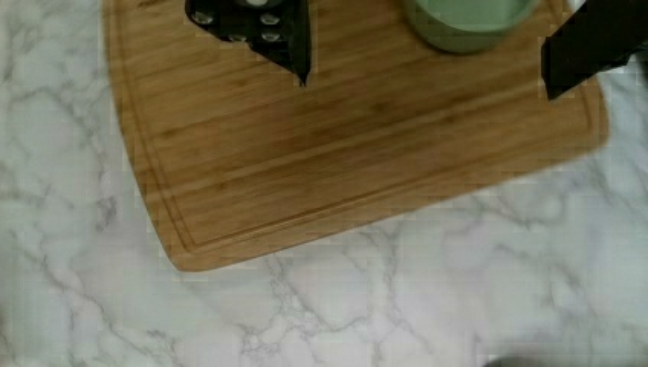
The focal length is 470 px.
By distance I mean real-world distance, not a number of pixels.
Operator: How far is point (43, 23) to point (171, 26)?
Robot: 13.1 cm
Operator: How far back from the lens is point (456, 282)?
Robot: 41.0 cm
Operator: what is distance of point (450, 45) to the camera
Robot: 41.4 cm
Operator: What's the spatial distance between point (22, 318) and point (283, 120)?
Robot: 28.3 cm
Operator: Between point (456, 282) and point (338, 289), how far is it?
Robot: 10.2 cm
Operator: What is the depth value of point (283, 120)?
Robot: 42.1 cm
